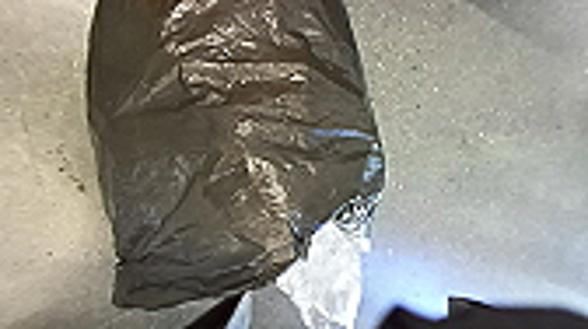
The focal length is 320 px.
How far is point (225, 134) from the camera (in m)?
0.213
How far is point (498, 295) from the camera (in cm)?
82.8
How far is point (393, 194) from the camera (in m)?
0.596
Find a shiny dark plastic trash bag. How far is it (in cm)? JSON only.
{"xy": [232, 127], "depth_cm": 21.4}
